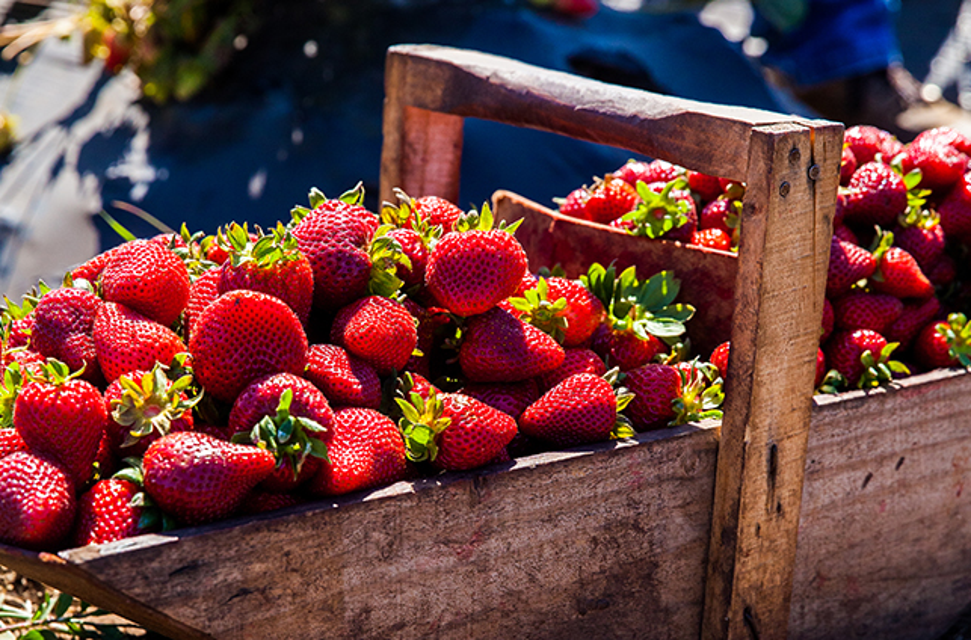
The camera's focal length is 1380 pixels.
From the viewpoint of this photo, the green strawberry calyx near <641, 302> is 22.2 inches away.
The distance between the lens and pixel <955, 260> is 25.0 inches.
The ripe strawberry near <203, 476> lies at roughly 17.3 inches from the camera.
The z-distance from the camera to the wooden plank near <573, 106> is 22.1 inches.
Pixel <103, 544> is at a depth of 17.1 inches.
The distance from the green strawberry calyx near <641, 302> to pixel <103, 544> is 9.3 inches.
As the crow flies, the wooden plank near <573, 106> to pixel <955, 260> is 8.0 inches.
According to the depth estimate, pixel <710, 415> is 21.1 inches from the camera.
